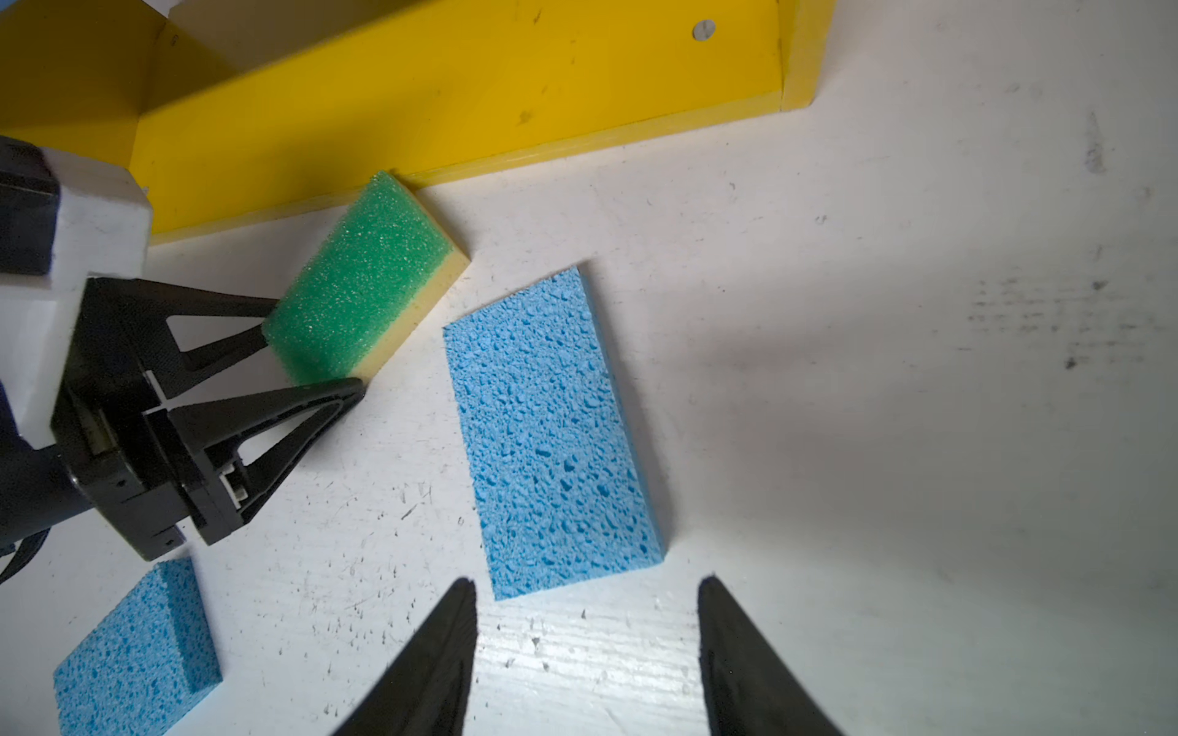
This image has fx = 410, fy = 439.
Operator: Direction check: does moving the blue sponge at (141, 670) to the green sponge at (386, 264) mean going left or right in the image?
Robot: right
Operator: To get the blue sponge at (141, 670) to the green sponge at (386, 264), which way does it have to go in the frame: down or up?
Robot: up
